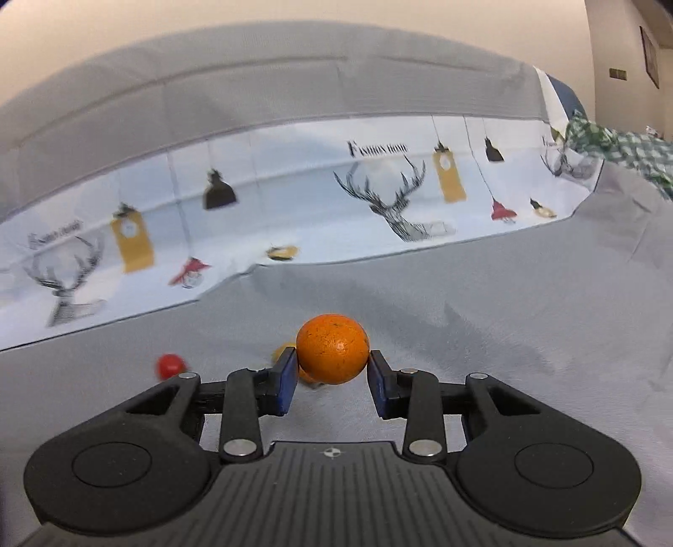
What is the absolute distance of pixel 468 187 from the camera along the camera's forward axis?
59.7 cm

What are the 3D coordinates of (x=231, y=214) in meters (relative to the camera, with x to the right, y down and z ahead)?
(-0.166, -0.110, 0.486)

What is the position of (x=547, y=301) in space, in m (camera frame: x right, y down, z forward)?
(0.260, 0.024, 0.319)

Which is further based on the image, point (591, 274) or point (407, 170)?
point (407, 170)

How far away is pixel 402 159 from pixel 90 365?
0.591m

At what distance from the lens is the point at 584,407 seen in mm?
180

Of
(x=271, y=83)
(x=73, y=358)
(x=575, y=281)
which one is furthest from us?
(x=271, y=83)

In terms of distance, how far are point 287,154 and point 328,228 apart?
143 millimetres

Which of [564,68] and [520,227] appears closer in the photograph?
[520,227]

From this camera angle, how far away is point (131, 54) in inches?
13.88

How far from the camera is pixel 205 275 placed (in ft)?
1.380

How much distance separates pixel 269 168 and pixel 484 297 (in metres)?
0.376

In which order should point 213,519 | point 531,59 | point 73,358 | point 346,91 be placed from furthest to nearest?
point 531,59
point 346,91
point 73,358
point 213,519

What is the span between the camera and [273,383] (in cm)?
9.7

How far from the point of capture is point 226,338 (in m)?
0.314

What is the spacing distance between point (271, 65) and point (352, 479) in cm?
58.1

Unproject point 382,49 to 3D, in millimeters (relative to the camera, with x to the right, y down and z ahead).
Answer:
(98, -468, 504)

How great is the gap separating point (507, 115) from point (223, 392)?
855 millimetres

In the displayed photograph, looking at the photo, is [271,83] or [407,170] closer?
[271,83]

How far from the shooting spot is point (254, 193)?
488mm

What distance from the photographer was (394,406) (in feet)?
0.297

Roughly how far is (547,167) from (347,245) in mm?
642

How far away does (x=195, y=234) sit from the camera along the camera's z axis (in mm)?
477
